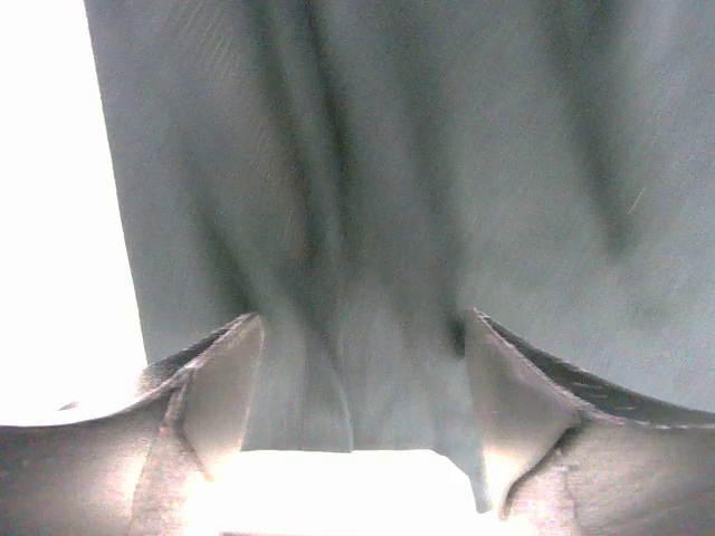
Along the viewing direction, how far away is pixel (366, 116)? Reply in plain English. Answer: The distance between the lens and pixel (366, 116) is 12.4 cm.
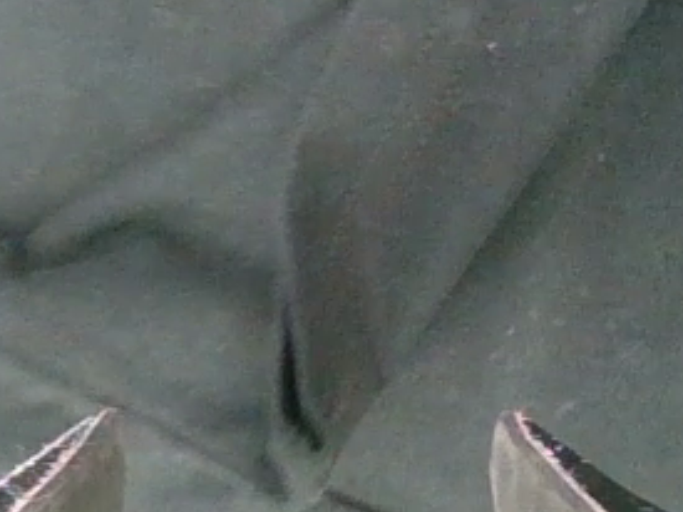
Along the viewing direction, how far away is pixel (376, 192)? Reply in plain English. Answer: The distance between the lens and pixel (376, 192) is 18.4 cm.
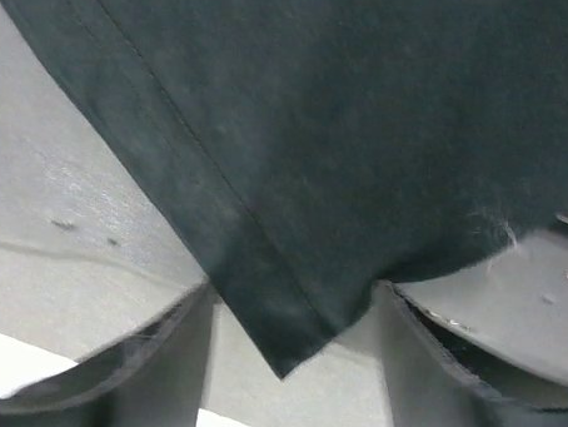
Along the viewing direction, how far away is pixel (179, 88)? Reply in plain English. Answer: The distance between the lens and pixel (179, 88) is 13.1 cm.
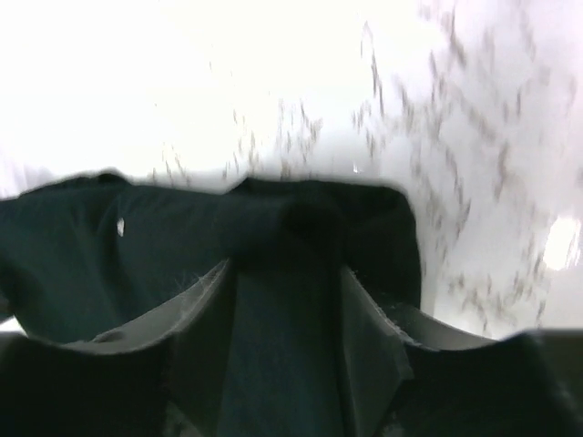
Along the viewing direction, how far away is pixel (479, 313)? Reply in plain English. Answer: The distance between the lens and pixel (479, 313) is 13.5 cm.
